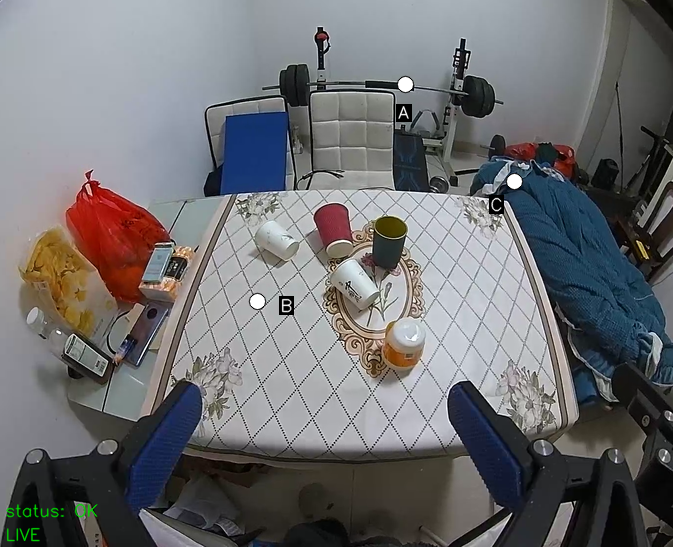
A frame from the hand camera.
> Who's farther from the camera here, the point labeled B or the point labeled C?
the point labeled C
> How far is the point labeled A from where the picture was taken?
about 179 centimetres
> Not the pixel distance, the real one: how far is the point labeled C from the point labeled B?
about 174 centimetres
